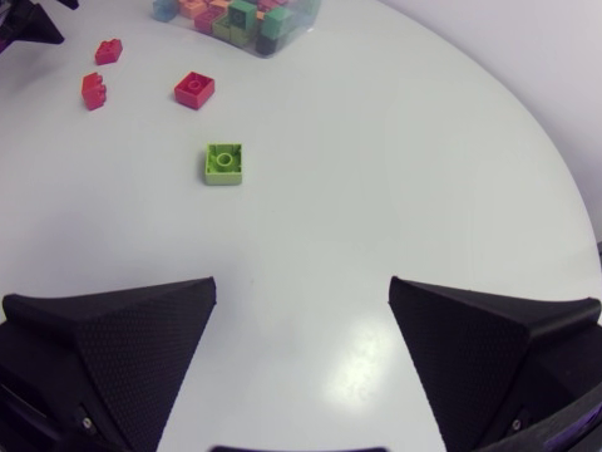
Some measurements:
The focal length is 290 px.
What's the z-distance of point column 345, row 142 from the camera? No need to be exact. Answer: 292 mm.
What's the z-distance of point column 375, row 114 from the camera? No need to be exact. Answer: 317 mm.
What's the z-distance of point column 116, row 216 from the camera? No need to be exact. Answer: 217 mm.
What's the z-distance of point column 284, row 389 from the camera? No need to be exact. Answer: 200 mm.
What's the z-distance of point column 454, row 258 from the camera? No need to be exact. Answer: 272 mm.
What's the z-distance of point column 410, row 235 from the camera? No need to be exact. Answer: 270 mm.
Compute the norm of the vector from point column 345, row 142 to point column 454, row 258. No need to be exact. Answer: 171 mm.
